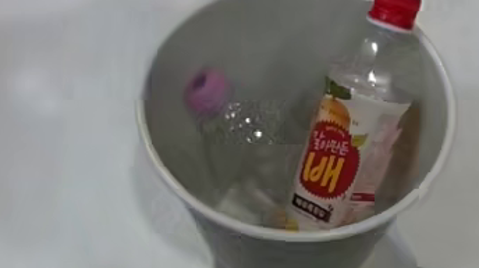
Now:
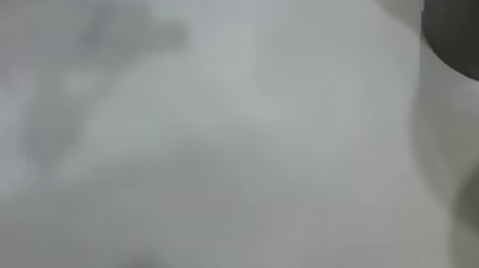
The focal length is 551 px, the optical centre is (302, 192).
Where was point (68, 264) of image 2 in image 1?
out of view
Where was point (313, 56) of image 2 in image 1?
out of view
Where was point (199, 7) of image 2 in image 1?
out of view
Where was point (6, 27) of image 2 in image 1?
out of view
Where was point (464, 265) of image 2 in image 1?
out of view
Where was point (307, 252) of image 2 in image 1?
out of view
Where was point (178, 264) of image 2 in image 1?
out of view
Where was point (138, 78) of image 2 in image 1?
out of view
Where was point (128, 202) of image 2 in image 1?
out of view
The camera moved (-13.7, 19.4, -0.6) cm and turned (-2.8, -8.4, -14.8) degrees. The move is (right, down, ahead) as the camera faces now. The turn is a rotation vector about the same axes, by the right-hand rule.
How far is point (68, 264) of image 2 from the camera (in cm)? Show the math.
Match in image 1: out of view, so can't triangulate
Estimated depth ≈ 43.0 cm
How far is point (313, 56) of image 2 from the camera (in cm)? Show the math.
Match in image 1: out of view, so can't triangulate
Estimated depth ≈ 53.4 cm
